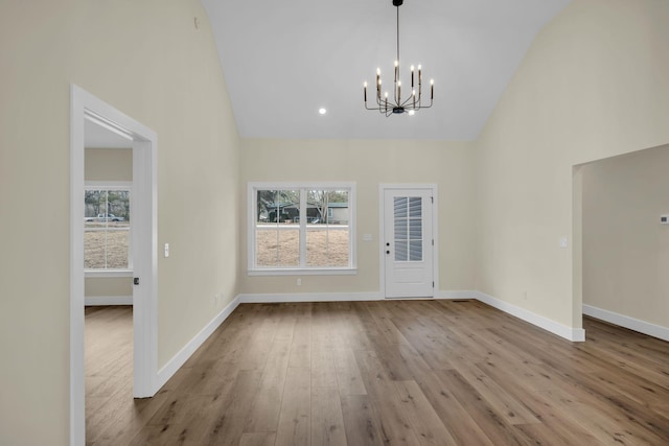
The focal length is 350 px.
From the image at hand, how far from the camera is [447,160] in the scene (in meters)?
6.54

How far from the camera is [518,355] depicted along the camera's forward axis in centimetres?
372

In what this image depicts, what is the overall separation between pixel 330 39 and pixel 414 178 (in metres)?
2.85

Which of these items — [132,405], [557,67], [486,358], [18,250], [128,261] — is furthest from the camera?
[128,261]

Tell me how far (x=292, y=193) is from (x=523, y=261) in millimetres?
3968

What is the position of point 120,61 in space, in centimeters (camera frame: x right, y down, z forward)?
(-150, -113, 244)

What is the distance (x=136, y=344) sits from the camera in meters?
2.86

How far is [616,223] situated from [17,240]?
623cm

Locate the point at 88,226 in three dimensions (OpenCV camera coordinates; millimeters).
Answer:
(-4481, 57, 6352)

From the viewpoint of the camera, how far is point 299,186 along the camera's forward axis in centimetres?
639

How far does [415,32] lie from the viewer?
473 centimetres

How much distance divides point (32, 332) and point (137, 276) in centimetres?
124

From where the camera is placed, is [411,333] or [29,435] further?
[411,333]

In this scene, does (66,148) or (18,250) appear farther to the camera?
(66,148)

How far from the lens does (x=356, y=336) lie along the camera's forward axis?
14.4ft

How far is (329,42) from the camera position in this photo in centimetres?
483

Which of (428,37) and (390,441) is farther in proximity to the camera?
(428,37)

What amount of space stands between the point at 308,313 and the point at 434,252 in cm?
260

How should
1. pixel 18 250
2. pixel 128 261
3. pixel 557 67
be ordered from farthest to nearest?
pixel 128 261 → pixel 557 67 → pixel 18 250

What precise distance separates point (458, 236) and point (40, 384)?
612 cm

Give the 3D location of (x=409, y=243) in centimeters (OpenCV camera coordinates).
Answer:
(139, 39, 648)

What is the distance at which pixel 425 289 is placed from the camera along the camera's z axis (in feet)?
21.2

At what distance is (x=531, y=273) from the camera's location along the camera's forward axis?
4961mm
